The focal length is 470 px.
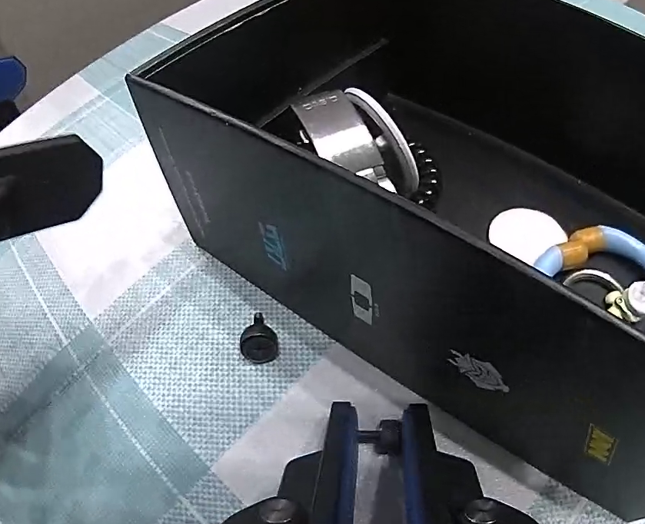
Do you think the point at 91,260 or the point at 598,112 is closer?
the point at 598,112

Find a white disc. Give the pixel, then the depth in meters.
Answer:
(524, 231), 0.155 meters

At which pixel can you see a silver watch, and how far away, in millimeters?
(347, 140), 145 millimeters

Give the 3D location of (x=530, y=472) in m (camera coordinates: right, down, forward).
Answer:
(0.057, 0.058, 0.112)

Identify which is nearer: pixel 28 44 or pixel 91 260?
pixel 91 260

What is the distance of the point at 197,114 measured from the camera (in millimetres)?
101

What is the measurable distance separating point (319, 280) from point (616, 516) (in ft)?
0.352

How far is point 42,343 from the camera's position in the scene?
152 millimetres

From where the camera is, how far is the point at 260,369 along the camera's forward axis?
140 millimetres

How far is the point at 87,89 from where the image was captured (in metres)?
0.258

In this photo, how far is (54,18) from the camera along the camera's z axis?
29.0 centimetres

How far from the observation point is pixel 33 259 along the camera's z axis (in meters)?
0.178

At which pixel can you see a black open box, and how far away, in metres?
[520, 331], 0.077 metres

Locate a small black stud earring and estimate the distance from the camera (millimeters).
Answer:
[379, 436], 122 millimeters

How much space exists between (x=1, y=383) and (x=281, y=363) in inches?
4.33

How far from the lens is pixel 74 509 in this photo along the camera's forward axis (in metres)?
0.116

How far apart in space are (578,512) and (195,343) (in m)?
0.126

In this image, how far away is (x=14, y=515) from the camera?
0.115 metres

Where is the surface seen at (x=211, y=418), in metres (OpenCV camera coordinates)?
(-0.034, 0.045, 0.132)

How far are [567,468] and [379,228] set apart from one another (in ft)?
0.257

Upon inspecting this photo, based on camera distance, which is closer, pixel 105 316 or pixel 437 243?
pixel 437 243

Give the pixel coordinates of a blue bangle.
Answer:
[643, 263]
